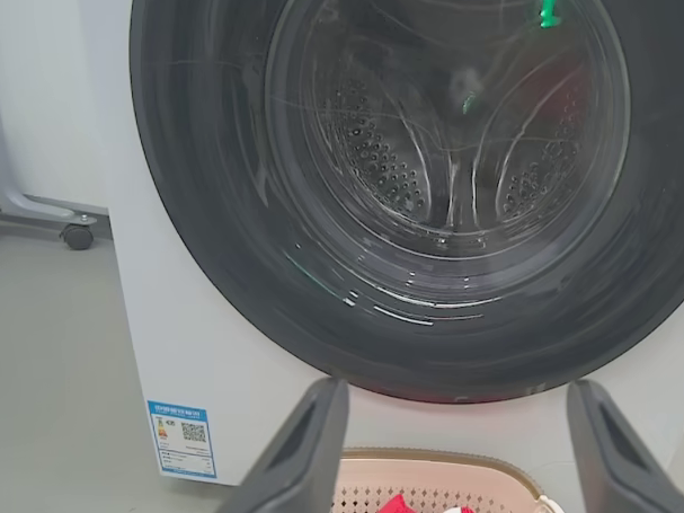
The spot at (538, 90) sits 17.2 in from the camera.
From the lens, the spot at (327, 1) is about 17.6 in away.
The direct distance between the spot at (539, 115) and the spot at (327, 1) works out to 7.1 in.
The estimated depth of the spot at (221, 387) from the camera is 23.0 in.
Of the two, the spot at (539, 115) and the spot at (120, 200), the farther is the spot at (120, 200).
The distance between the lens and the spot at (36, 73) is 46.8 in.
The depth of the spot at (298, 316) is 19.5 in.
